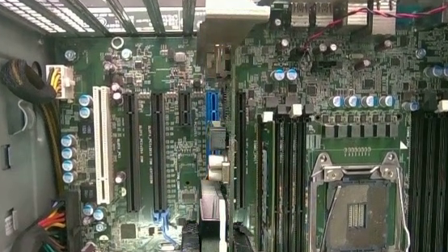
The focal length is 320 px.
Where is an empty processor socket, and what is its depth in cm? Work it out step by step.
Pixel: (357, 215)
Opposite edges: (310, 206), (400, 206)
Apparent size = 400 - 310 = 90 px
Actual size ~ 7.4 cm
Depth = focal length * actual size / apparent size = 320 * 7.4 / 90 = 26.3 cm
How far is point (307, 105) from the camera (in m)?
0.229
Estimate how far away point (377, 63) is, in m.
0.247
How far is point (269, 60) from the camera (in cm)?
24.3
